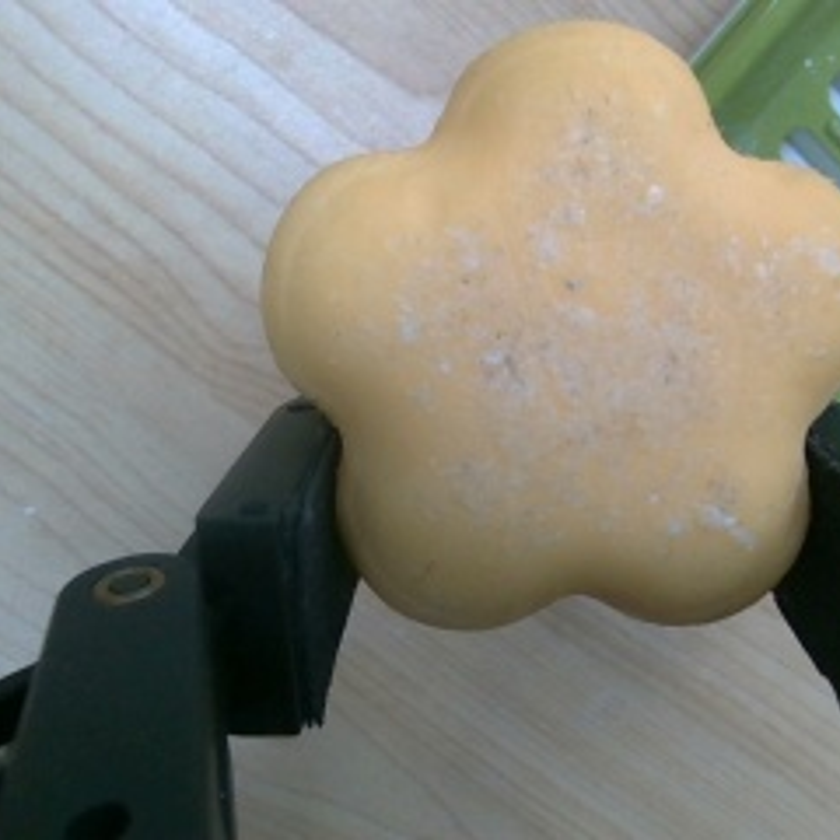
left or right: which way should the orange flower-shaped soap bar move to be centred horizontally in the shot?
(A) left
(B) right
A
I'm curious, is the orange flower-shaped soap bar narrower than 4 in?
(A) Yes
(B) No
A
